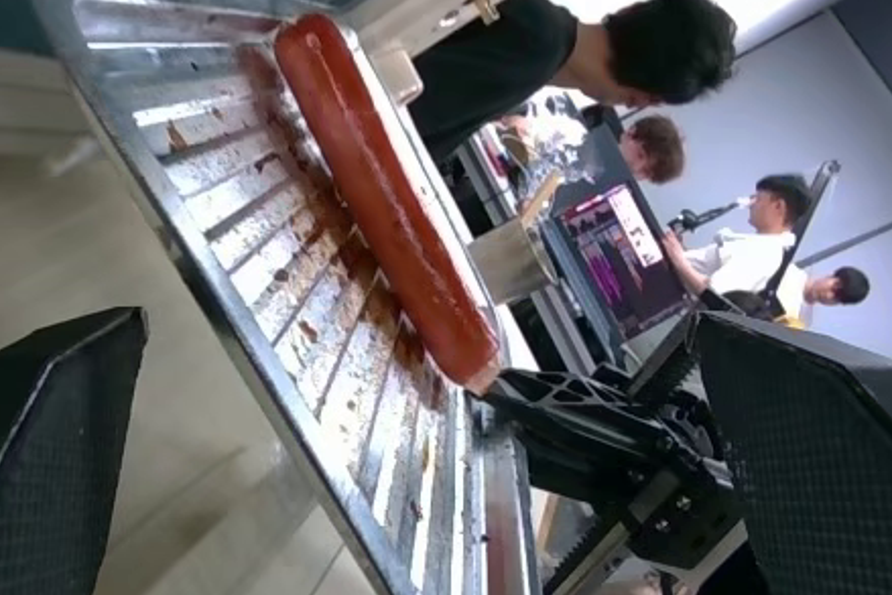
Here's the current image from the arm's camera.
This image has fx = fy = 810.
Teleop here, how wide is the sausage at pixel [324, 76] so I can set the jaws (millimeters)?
18 millimeters

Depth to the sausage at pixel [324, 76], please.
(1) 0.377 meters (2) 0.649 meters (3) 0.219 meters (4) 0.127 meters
(3) 0.219 meters

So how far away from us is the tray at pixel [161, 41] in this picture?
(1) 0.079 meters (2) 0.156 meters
(2) 0.156 meters

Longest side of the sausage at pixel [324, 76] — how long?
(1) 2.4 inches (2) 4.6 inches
(2) 4.6 inches

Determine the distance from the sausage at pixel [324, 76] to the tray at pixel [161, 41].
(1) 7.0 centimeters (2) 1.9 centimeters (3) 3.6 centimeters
(1) 7.0 centimeters

